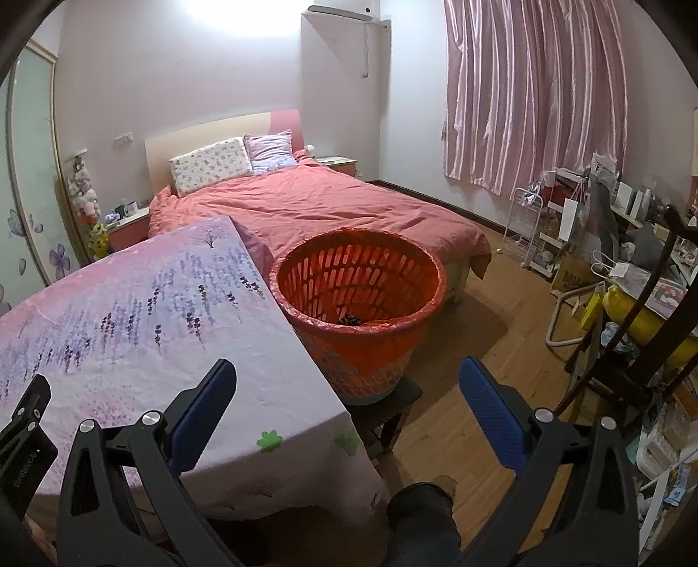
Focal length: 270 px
(1) Report the depth value at pixel <435, 387>. A rough figure will do.
Solution: approximately 965 millimetres
(2) Q: distance between pixel <500, 74> and pixel <317, 483>? A rough figure will do.
Solution: approximately 2693 millimetres
(3) What's the z-distance of pixel <360, 104> from the camera? A rough figure will do.
Solution: approximately 2657 millimetres
(4) Using depth, how far is pixel <360, 104> from pixel <341, 480>? A rough figure will do.
Solution: approximately 3347 millimetres
(5) Ranking pixel <336, 153> and pixel <500, 74> by distance from the camera, which comes out farther?
Solution: pixel <336, 153>
(6) How far away from the viewer does pixel <250, 318> sit? A rough figure will do.
Solution: approximately 327 millimetres
(7) Find the distance between pixel <317, 483> and the camera. A rough figure will do.
Solution: approximately 241 millimetres
(8) What is the distance between the camera and pixel <341, 480>? A rough figure will do.
Solution: approximately 255 millimetres
